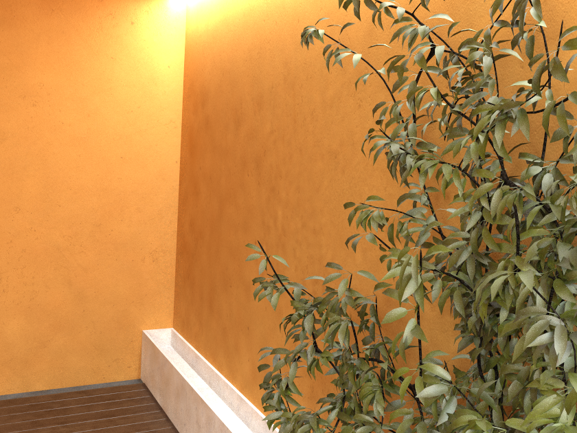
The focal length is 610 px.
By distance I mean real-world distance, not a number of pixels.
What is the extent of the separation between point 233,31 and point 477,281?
9.17ft

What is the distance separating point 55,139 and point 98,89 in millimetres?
485

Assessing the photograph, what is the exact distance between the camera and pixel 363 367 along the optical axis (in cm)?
187

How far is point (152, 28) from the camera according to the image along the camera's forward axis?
4.60m

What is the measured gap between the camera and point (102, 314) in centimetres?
469

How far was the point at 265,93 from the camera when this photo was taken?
345 cm

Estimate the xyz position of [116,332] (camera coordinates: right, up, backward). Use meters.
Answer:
(-1.34, -0.90, -4.75)

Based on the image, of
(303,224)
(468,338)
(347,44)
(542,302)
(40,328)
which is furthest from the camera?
(40,328)

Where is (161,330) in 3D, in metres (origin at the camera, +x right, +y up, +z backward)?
(-1.03, -0.92, -4.90)

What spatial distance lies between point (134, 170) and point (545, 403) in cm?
392

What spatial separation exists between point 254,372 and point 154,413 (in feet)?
3.67

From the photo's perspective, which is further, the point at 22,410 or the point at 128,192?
the point at 128,192

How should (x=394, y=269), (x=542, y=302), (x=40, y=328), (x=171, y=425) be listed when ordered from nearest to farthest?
(x=542, y=302) → (x=394, y=269) → (x=171, y=425) → (x=40, y=328)

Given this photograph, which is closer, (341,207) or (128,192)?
(341,207)

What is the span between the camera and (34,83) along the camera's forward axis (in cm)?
427

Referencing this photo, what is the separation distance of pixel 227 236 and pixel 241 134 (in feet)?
2.20

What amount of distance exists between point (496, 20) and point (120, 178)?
135 inches

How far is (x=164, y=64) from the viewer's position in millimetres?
4670

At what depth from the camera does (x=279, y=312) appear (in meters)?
3.27

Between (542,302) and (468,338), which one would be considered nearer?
(542,302)

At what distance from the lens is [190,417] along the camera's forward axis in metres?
3.79

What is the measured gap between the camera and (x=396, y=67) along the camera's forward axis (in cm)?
204

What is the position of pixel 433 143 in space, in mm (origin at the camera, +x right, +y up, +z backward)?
(524, 262, -2200)
